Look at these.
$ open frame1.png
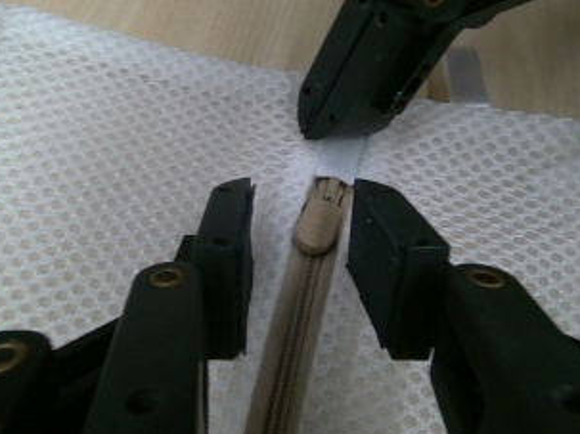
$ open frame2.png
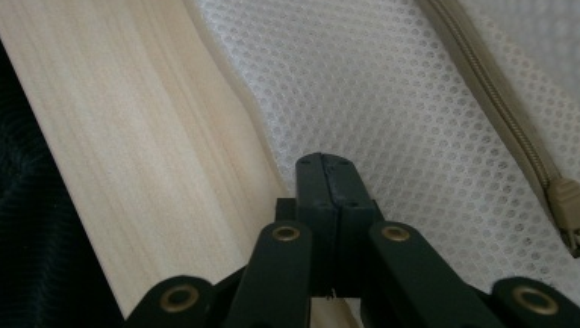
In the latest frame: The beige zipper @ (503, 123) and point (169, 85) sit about 11.2 cm from each other.
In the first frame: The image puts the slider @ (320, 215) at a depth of 11.6 cm.
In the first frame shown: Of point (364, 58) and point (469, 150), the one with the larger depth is point (469, 150).
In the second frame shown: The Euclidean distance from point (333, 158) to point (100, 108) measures 8.5 cm.
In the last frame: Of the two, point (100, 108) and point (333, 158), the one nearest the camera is point (333, 158).
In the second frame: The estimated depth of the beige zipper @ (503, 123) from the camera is 10.2 cm.
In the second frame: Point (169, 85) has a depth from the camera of 11.8 cm.
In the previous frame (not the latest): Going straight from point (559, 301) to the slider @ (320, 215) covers 6.6 cm.
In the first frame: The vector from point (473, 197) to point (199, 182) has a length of 7.9 cm.
